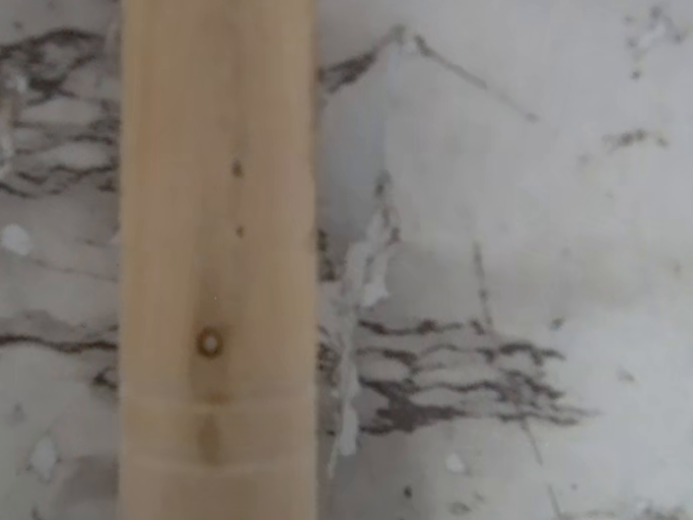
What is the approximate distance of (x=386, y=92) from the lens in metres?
0.095

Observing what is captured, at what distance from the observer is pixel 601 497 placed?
0.110 m

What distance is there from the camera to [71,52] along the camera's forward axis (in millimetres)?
83

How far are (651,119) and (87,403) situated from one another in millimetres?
86

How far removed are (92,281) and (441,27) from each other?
0.185 ft

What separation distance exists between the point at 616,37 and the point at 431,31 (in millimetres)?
26

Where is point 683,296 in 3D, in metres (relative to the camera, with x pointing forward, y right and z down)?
(0.110, 0.046, 0.005)

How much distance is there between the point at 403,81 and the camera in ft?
0.312

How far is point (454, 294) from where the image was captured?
0.100 metres

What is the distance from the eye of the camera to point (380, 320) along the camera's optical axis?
9.8 centimetres

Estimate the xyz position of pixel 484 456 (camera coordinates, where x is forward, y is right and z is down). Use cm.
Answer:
(10.4, 1.8, 2.6)

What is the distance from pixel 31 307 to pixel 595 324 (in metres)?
0.079

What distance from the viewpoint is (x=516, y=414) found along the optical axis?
105 millimetres

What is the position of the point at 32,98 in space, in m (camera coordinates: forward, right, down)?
(0.082, -0.041, -0.020)

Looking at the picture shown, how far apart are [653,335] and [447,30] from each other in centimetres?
5.0

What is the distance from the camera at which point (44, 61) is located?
8.2cm

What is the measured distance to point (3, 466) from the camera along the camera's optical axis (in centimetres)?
8.6

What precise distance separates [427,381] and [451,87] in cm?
3.8
